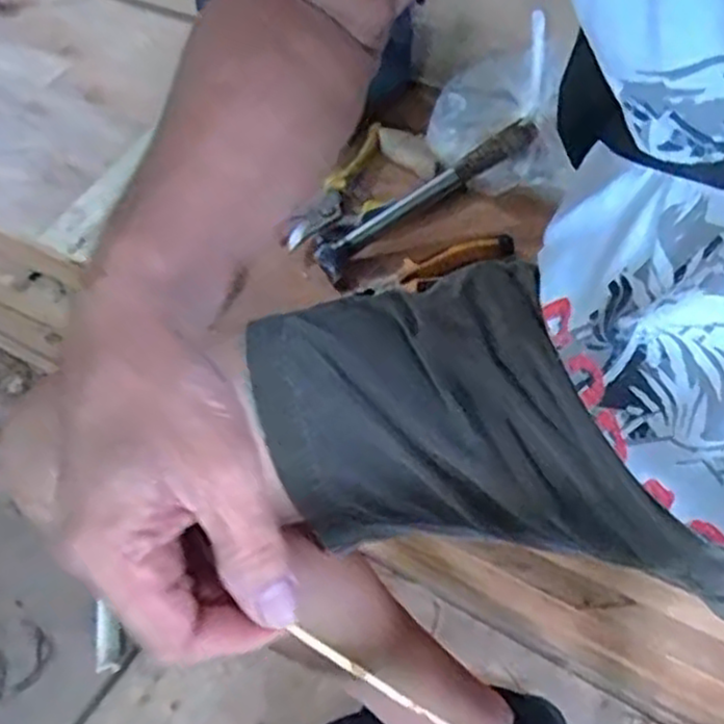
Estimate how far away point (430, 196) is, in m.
0.700
